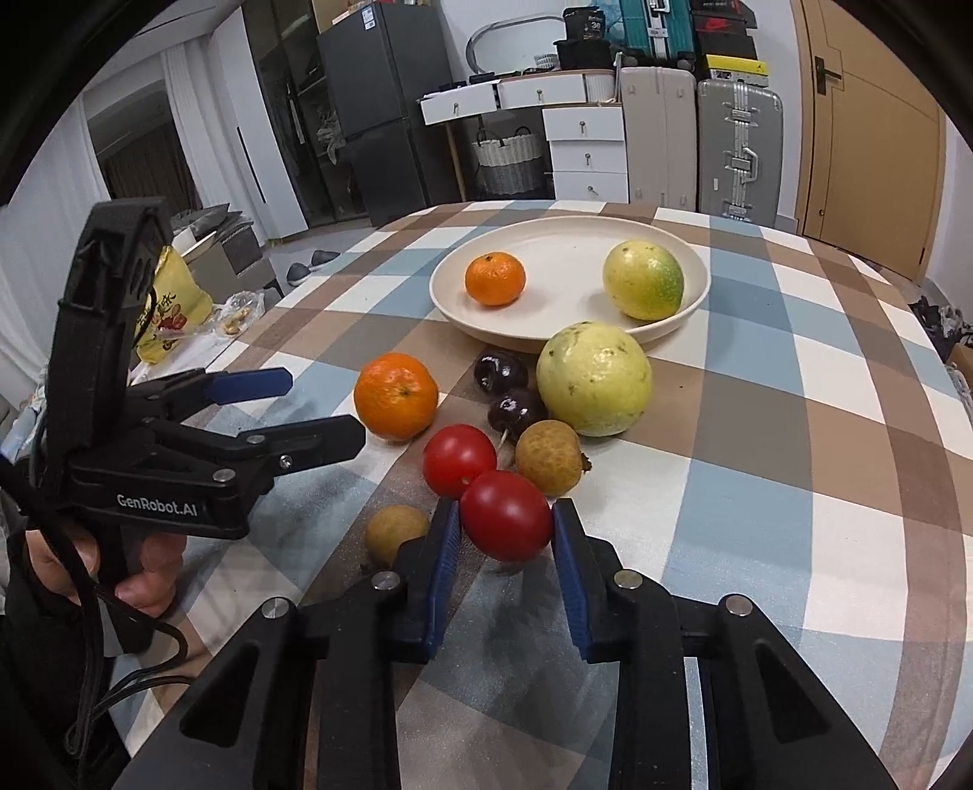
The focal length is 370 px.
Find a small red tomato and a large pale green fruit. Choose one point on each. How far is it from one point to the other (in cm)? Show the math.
Small red tomato: pixel (457, 454), depth: about 14.0 cm
Large pale green fruit: pixel (593, 371), depth: about 13.4 cm
Gap across the image: about 5.9 cm
Depth gap = 14.0 - 13.4 = 0.6 cm
Straight-line distance = sqrt(gap across the image^2 + depth gap^2) = sqrt(5.9^2 + 0.6^2) = 5.9 cm
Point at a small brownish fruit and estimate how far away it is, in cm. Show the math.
Pixel: (552, 459)
Opposite edges: (524, 431), (579, 480)
Size in pixels = sqrt((579 - 524)^2 + (480 - 431)^2) = 74 px
Physical size: about 2.8 cm
Distance from the camera = focal length * physical size / size in pixels = 370 * 2.8 / 74 = 14.0 cm
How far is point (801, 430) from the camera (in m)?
0.147
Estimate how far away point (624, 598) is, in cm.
7.2
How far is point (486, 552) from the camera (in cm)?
11.5
